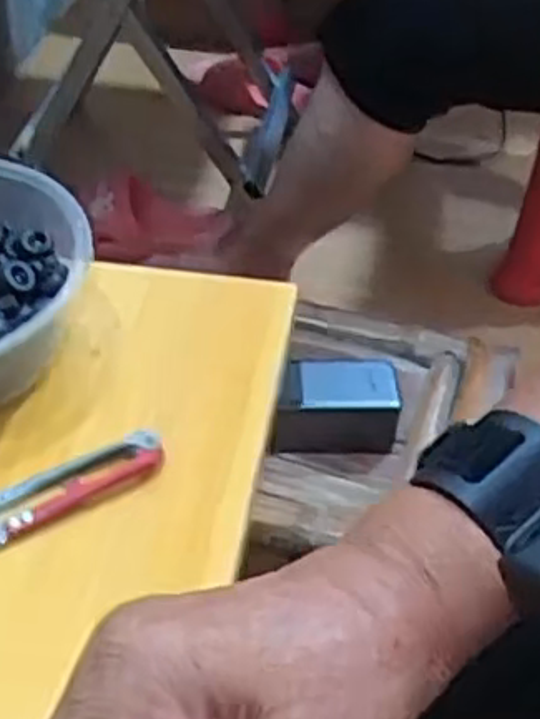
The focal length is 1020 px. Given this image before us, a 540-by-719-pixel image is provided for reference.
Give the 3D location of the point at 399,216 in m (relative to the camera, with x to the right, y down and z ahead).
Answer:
(0.171, -0.188, 1.319)

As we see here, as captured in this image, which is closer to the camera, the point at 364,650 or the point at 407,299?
the point at 364,650

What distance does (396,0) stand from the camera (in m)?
0.842

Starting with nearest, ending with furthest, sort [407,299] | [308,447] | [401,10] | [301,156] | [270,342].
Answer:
[270,342] → [308,447] → [401,10] → [301,156] → [407,299]

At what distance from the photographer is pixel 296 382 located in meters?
0.747

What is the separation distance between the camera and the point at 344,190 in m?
1.047

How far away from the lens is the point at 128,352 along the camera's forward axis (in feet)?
1.579

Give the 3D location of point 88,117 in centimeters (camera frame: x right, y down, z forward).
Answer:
(-28.3, -38.1, 157.3)

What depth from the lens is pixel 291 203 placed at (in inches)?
39.58

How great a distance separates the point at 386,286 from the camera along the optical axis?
124.4 cm

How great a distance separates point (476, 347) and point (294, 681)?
626 mm

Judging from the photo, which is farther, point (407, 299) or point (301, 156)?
point (407, 299)

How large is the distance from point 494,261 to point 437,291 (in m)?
0.096

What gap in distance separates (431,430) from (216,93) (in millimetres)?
818

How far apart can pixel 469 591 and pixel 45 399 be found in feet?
0.793

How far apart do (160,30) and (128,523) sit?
48.52 inches

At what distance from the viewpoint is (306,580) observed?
27.5 centimetres

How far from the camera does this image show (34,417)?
1.486 ft

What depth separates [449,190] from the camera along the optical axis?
1.382 meters

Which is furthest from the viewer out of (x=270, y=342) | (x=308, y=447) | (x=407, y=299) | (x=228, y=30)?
(x=228, y=30)

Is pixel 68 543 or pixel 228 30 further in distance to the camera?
pixel 228 30

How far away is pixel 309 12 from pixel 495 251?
456mm

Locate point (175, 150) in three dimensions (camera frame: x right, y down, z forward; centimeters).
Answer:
(-13.7, -30.4, 145.7)
